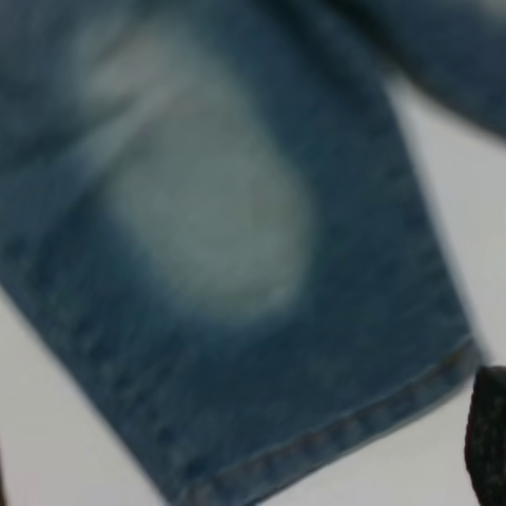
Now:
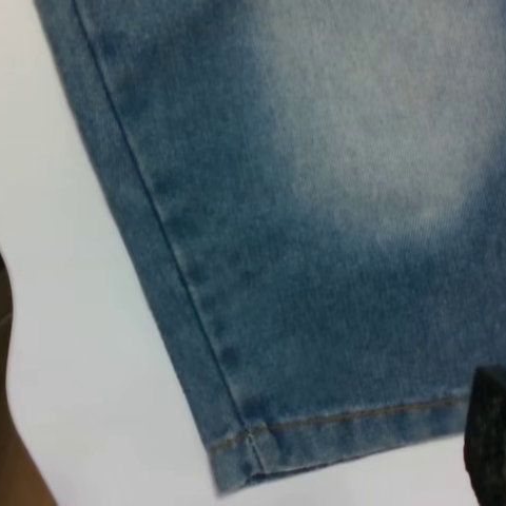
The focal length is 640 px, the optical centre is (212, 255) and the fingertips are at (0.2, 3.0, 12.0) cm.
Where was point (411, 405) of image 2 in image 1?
[315, 434]
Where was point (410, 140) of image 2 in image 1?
[248, 246]
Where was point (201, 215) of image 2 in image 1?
[116, 338]
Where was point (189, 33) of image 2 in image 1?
[71, 221]
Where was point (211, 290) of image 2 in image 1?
[138, 390]
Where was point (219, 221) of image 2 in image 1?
[130, 339]
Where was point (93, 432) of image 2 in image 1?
out of view
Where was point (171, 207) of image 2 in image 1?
[92, 337]
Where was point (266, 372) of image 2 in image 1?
[197, 440]
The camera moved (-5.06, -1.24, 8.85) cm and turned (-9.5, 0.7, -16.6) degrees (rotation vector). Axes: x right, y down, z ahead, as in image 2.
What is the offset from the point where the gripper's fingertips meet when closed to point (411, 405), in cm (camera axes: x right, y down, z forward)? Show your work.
Match in image 1: (315, 434)
Lens distortion: small
Corrected for the turn = (315, 434) rotated by (9.5, -0.7, 16.6) degrees = (265, 345)
Parallax in x = 265 − 411 = -146 px
Pixels from centre = 265 − 212 = 53 px
Depth = (focal length × move right − pixels from centre × move ahead) ÷ parallax = (640 × (-5.06) − 53 × 8.85) ÷ (-146) = (-3238.4 − 469.05) ÷ (-146) = -3707.45 ÷ (-146) = 25.4 cm
Right of the camera = (x − centre x) × depth ÷ focal length = (411 − 212) × 25.4 ÷ 640 = 7.9 cm
Down from the camera = (y − centre y) × depth ÷ focal length = (405 − 255) × 25.4 ÷ 640 = 6.0 cm
From the fingertips = (right, down, depth) − fingertips = (7.9, 6.0, 25.4) − (0.2, 3.0, 12.0) = (7.7, 3.0, 13.4) cm
Would the fingertips close on that exact spot? no
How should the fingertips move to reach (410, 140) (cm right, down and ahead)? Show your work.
Match in image 1: (248, 246)
Lens distortion: small
Corrected for the turn = (248, 246) rotated by (9.5, -0.7, 16.6) degrees = (257, 150)
Parallax in x = 257 − 410 = -153 px
Pixels from centre = 257 − 212 = 45 px
Depth = (focal length × move right − pixels from centre × move ahead) ÷ parallax = (640 × (-5.06) − 45 × 8.85) ÷ (-153) = (-3238.4 − 398.25) ÷ (-153) = -3636.65 ÷ (-153) = 23.8 cm
Right of the camera = (x − centre x) × depth ÷ focal length = (410 − 212) × 23.8 ÷ 640 = 7.4 cm
Down from the camera = (y − centre y) × depth ÷ focal length = (140 − 255) × 23.8 ÷ 640 = -4.3 cm
From the fingertips = (right, down, depth) − fingertips = (7.4, -4.3, 23.8) − (0.2, 3.0, 12.0) = (7.2, -7.3, 11.8) cm
Would the fingertips close on that exact spot? no
